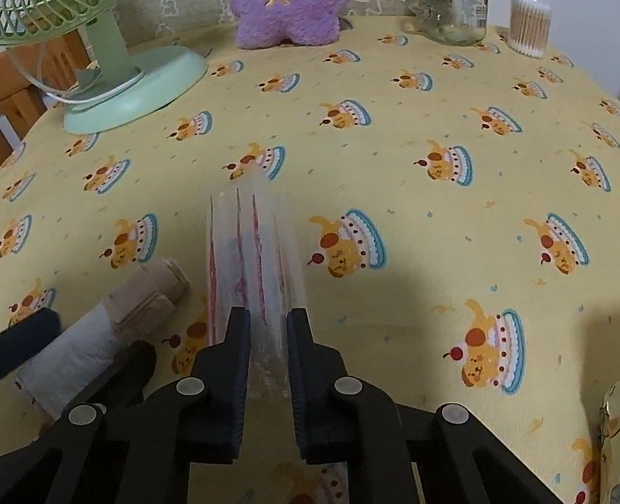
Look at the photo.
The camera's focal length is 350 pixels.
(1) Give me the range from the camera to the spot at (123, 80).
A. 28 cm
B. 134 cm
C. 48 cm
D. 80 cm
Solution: A
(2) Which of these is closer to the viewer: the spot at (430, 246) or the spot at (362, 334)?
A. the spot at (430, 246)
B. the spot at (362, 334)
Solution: B
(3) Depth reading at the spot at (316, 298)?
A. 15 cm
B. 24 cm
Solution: A
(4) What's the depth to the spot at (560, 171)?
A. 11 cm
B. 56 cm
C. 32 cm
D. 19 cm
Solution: D
